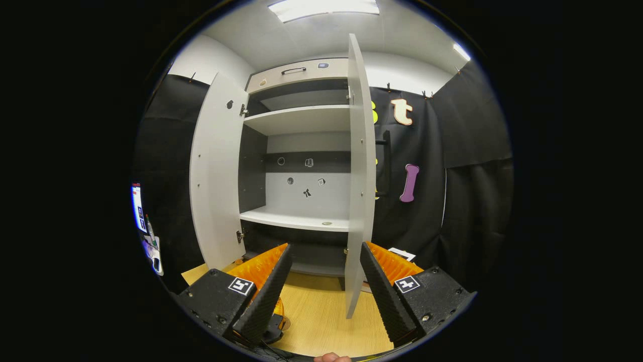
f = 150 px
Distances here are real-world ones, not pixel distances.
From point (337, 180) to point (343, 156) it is 140 millimetres.
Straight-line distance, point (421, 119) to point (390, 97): 298 millimetres.
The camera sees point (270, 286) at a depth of 79 millimetres.
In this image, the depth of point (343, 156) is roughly 728 millimetres.
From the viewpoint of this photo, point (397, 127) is 834 millimetres away.
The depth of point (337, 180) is 754 millimetres.
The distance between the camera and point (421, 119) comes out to 780 millimetres.
